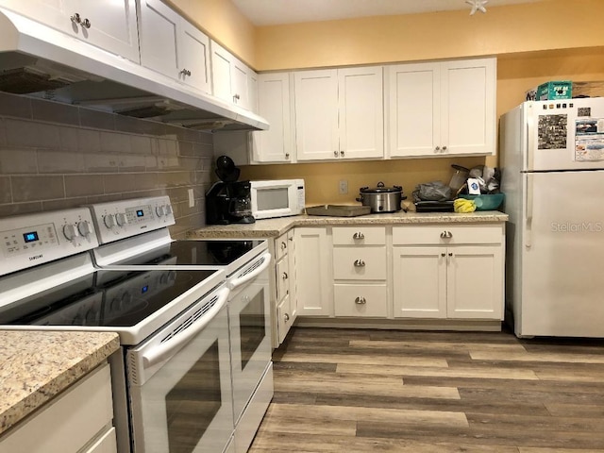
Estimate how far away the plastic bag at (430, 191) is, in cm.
364.3
